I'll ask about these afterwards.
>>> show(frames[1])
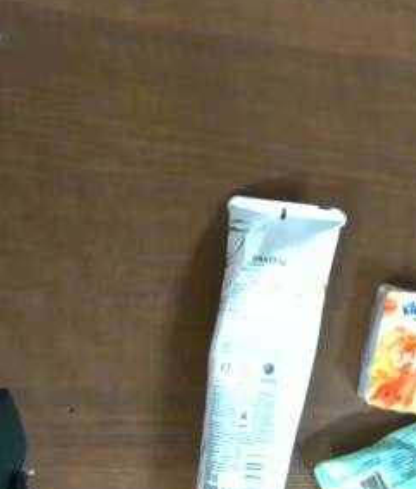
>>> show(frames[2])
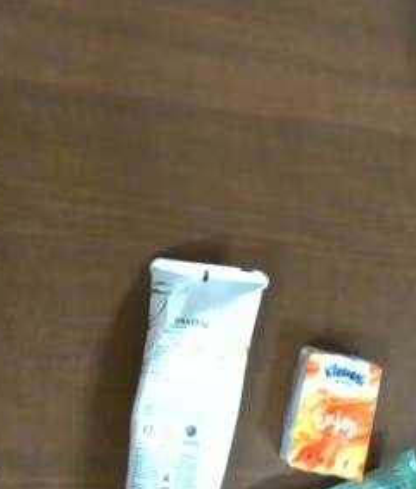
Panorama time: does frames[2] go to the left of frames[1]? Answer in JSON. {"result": "no"}
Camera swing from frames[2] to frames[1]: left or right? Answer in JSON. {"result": "left"}
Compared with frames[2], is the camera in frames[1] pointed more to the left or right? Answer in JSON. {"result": "left"}
